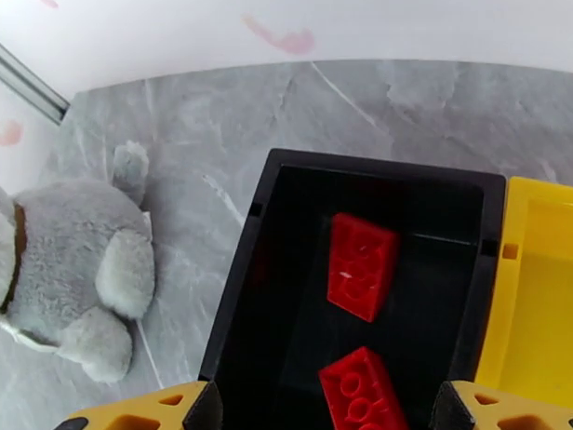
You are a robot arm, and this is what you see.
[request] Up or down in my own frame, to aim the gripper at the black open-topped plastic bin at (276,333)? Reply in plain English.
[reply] Shift down.
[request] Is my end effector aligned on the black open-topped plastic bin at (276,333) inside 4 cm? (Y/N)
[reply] N
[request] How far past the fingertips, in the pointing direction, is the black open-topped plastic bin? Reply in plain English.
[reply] 10.4 cm in the pointing direction.
